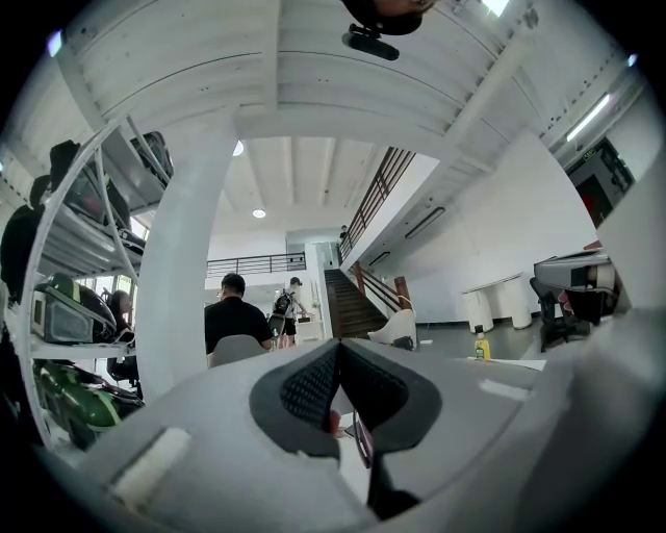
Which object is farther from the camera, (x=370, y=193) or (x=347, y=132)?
(x=370, y=193)

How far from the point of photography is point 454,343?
1.964 metres

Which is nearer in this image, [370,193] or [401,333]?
[401,333]

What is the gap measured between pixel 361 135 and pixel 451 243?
9.162ft

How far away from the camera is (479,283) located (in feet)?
7.466

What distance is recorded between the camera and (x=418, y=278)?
3.854 m

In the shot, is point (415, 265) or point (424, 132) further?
point (415, 265)

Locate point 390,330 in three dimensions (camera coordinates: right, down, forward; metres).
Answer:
(0.449, 0.554, 1.165)

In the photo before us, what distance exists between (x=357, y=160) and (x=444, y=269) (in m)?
4.618

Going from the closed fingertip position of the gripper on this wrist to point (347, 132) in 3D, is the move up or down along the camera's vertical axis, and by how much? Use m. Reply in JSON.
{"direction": "up", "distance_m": 1.263}

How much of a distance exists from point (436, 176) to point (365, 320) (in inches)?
120.46

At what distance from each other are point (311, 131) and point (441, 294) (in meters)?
3.838

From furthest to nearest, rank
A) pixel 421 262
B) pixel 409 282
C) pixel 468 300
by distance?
pixel 409 282 > pixel 421 262 > pixel 468 300

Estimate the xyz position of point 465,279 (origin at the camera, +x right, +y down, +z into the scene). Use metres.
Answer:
(2.578, 0.345, 2.558)

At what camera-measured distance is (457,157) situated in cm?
149.4

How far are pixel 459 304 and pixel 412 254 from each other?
5.790ft

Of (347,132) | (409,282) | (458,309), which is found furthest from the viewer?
(409,282)

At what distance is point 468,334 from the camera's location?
2029mm

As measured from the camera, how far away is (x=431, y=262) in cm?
341.1

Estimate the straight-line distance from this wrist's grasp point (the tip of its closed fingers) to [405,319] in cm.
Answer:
116.9

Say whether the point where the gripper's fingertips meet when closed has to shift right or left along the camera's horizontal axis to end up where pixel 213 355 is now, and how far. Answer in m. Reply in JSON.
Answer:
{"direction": "left", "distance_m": 0.812}

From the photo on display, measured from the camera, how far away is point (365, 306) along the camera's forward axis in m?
3.873

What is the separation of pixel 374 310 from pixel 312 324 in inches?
71.20

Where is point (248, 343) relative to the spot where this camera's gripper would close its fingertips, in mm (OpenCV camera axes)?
(-611, 510, 825)

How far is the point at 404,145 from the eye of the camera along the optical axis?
138.1 cm

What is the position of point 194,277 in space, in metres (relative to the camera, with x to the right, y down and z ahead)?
(-0.653, 0.071, 0.579)

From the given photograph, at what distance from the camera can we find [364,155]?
4849mm
